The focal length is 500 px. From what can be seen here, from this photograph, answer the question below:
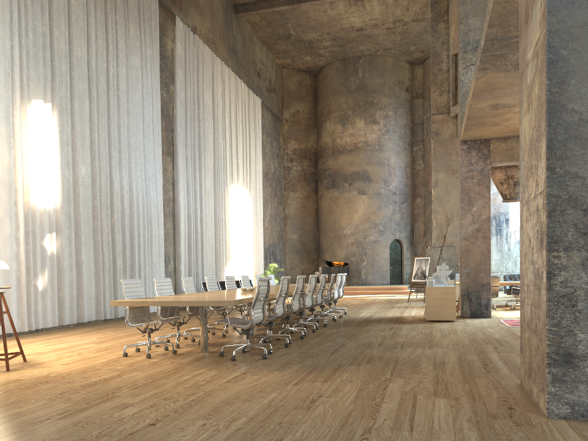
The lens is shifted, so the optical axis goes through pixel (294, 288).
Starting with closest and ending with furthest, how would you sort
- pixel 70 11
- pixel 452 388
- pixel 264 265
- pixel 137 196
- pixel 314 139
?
pixel 452 388, pixel 70 11, pixel 137 196, pixel 264 265, pixel 314 139

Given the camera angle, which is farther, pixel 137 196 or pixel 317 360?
pixel 137 196

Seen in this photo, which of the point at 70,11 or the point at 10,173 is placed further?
the point at 70,11

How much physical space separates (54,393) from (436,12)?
18.2 m

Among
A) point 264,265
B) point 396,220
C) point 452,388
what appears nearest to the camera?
point 452,388

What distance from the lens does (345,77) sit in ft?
81.8

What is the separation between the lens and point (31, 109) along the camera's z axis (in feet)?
30.9

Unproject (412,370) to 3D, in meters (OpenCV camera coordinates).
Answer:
(1.26, 0.88, 5.41)

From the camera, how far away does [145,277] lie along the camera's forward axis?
43.1 ft

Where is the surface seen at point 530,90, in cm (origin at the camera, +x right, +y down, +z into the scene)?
(192, -161, 410)

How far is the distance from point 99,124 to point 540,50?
10039 mm

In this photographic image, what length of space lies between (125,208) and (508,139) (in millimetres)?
8845

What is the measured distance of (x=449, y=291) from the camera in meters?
10.2

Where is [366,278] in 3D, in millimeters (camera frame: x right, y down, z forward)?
(3599, -493, 25003)

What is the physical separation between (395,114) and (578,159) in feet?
75.5

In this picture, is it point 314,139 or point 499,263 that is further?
point 314,139

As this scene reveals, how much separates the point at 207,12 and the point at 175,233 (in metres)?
8.17

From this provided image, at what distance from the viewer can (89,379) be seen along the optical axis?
206 inches

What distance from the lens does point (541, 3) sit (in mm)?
3668

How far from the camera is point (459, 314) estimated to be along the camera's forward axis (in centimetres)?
1198

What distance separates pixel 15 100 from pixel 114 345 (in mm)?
5013

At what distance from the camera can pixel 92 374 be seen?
554cm

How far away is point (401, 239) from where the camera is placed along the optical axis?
25320 mm
